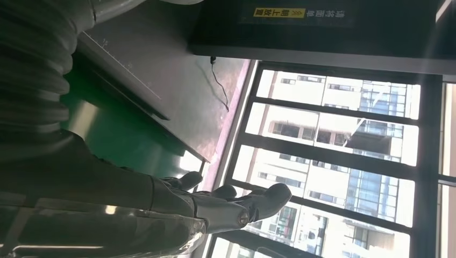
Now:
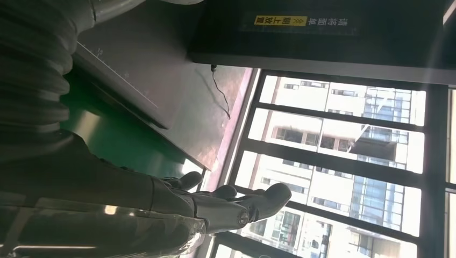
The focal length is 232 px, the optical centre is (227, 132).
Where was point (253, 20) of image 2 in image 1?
[252, 12]
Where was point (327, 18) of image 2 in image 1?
[324, 10]
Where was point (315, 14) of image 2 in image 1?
[314, 7]
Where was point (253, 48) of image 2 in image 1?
[252, 39]
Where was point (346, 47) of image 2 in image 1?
[343, 38]
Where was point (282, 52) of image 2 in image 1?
[281, 44]
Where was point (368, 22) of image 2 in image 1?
[364, 14]
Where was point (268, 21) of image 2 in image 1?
[267, 13]
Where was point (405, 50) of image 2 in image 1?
[400, 41]
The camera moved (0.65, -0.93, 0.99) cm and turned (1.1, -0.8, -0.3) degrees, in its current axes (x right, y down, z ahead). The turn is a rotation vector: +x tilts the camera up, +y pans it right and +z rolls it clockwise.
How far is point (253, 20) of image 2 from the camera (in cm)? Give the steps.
Match in image 1: (252, 12)
Lens distortion: small
Without the rotation = (252, 12) rotated by (-1.1, 0.8, 0.3) degrees = (256, 18)
Disparity in x = 256 - 253 = 3 px, too small to triangulate
Depth: about 43.2 cm
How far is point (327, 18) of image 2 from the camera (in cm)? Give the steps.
Match in image 1: (324, 10)
Lens distortion: small
Without the rotation = (324, 10) rotated by (-1.1, 0.8, 0.3) degrees = (327, 15)
Disparity in y = 15 - 18 = -3 px, too small to triangulate
Depth: about 39.2 cm
